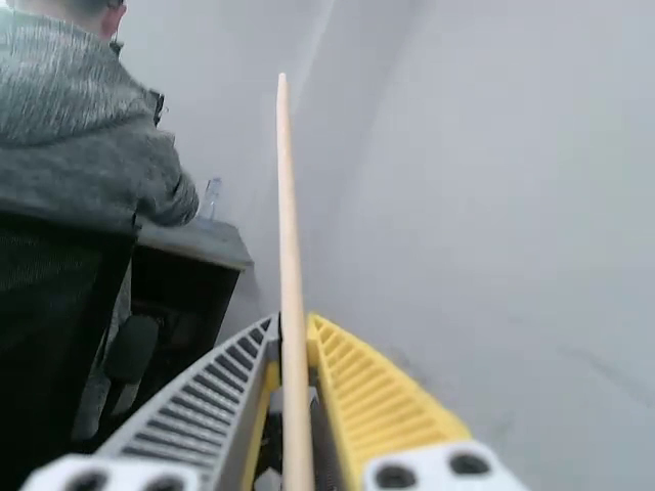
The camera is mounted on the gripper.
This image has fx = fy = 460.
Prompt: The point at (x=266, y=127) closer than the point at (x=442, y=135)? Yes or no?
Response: No

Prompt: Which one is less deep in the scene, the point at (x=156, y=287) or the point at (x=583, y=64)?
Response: The point at (x=583, y=64)

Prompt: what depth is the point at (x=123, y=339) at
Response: 81.3 cm

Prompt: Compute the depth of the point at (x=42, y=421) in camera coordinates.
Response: 61.3 cm

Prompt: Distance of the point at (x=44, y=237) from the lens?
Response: 54.1 cm

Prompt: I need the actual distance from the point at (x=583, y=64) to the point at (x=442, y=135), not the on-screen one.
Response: 28.1 cm

